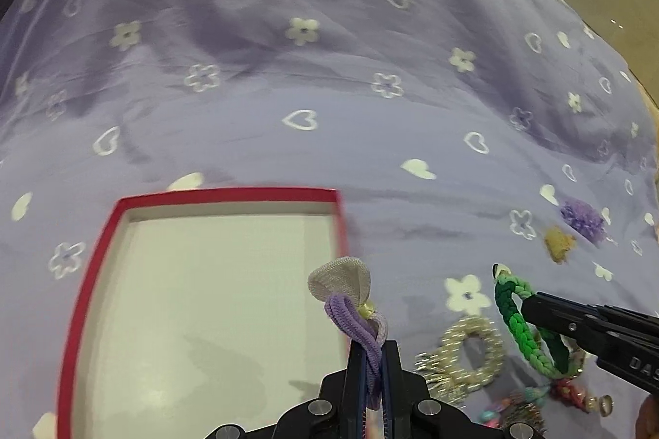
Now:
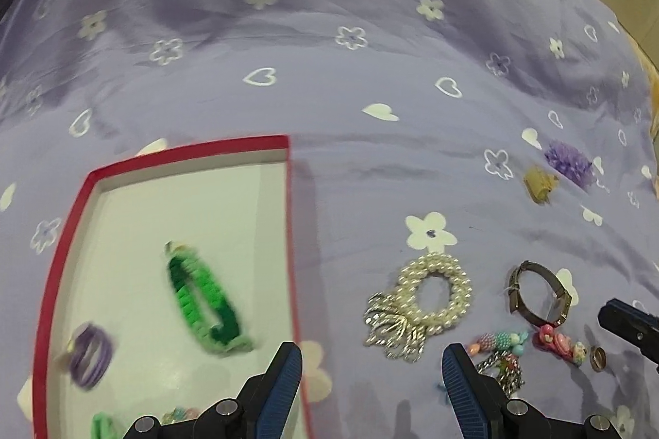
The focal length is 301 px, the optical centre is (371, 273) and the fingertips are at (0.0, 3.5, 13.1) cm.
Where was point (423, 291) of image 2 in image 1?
[463, 351]
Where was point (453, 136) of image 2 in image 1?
[483, 196]
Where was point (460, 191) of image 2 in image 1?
[490, 252]
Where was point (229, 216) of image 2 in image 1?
[274, 268]
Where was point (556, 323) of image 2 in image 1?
[572, 377]
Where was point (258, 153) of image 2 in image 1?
[303, 204]
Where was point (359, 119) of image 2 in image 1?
[397, 175]
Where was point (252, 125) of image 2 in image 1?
[292, 171]
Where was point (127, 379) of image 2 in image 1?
[165, 428]
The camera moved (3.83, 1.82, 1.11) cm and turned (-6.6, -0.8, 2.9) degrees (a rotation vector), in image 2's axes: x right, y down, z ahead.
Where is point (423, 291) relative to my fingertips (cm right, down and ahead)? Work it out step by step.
Same point in image 1: (463, 351)
Lens distortion: too large to triangulate
Estimated depth: about 21.3 cm
Right of the camera = (x - centre x) * depth / focal length = (423 - 371) * 21.3 / 301 = 3.7 cm
Down from the camera = (y - centre y) * depth / focal length = (291 - 273) * 21.3 / 301 = 1.3 cm
From the fingertips = (right, down, depth) - fingertips = (3.7, 1.3, 21.3) - (0.0, 3.5, 13.1) = (3.7, -2.2, 8.2) cm
Between the fingers? no
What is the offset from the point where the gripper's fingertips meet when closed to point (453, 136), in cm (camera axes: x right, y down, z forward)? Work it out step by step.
Same point in image 1: (483, 196)
Lens distortion: large, but it has little effect on this depth
Without the rotation = (483, 196) rotated by (6.6, 0.8, -2.9) degrees = (487, 151)
Parallax in x = 487 - 453 = 34 px
Pixels from centre = 487 - 371 = 116 px
Depth = (focal length * move right - pixels from centre * move ahead) / parallax = (301 * 3.83 - 116 * 1.11) / 34 = (1152.83 - 128.76) / 34 = 1024.07 / 34 = 30.1 cm
Right of the camera: about 9.1 cm
Down from the camera: about -15.4 cm
From the fingertips = (right, down, depth) - fingertips = (9.1, -15.4, 30.1) - (0.0, 3.5, 13.1) = (9.1, -18.9, 17.0) cm
Between the fingers? no
